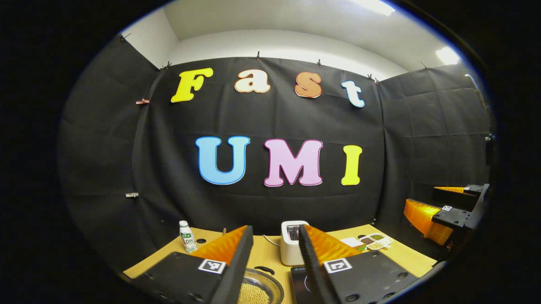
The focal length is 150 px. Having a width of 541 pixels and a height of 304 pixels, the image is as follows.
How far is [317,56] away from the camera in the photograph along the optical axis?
3.158ft

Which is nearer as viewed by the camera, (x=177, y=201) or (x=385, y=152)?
(x=177, y=201)

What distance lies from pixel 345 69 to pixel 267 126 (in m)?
0.909

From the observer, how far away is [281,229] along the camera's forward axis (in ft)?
1.772

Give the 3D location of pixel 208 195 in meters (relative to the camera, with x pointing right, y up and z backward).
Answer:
(-0.392, -0.301, -0.834)

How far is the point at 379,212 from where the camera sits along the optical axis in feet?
2.745

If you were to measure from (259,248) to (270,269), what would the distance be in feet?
0.608

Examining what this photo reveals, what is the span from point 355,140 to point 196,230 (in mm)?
1225

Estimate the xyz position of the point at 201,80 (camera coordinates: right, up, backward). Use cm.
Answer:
(-50.4, 59.3, -87.9)

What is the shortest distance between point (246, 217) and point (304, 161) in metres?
0.532

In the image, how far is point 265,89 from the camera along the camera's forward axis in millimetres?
895

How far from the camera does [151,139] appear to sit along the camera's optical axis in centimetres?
79.2

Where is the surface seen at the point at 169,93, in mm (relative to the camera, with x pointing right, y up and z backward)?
(-774, 519, -858)

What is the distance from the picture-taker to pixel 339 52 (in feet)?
3.221

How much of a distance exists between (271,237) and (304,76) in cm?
119.4

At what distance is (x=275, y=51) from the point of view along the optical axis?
37.47 inches

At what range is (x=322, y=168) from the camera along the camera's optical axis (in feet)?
2.862

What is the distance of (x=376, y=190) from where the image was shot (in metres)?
0.872

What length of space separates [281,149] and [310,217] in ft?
1.735
